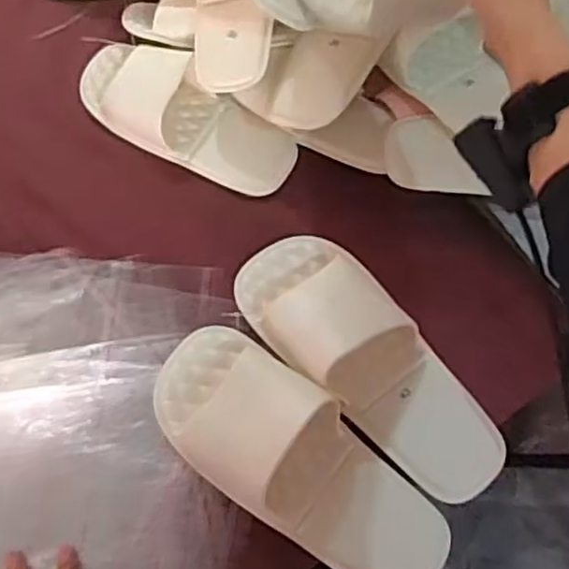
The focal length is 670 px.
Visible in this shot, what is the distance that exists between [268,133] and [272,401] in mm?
274

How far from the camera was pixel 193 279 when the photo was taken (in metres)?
0.62

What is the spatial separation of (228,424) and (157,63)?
0.37 metres

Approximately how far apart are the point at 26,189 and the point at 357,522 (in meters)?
0.44

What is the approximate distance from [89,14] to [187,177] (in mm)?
227

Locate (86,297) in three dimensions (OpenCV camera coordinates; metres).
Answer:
(-0.179, 0.011, 0.604)

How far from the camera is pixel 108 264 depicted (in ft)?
2.04

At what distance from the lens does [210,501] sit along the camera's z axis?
21.32 inches

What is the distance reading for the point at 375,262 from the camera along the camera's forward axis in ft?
2.09

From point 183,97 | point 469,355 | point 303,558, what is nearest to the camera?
point 303,558

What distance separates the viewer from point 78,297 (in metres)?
0.60

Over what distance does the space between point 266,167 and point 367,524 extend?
13.34 inches

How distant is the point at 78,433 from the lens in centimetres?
55.7

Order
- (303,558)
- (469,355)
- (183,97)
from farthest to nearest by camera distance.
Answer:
1. (183,97)
2. (469,355)
3. (303,558)

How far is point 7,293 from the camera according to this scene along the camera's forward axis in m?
0.59

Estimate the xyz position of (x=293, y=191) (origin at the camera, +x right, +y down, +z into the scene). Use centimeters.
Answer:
(0.8, -9.1, 65.6)

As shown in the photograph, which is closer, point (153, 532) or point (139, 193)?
point (153, 532)

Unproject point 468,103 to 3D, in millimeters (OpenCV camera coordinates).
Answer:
(166, -164, 615)

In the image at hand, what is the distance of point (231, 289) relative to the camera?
0.62 metres

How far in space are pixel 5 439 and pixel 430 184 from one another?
428mm

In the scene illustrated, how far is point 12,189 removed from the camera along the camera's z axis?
25.69 inches

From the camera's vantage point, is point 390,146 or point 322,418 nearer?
point 322,418
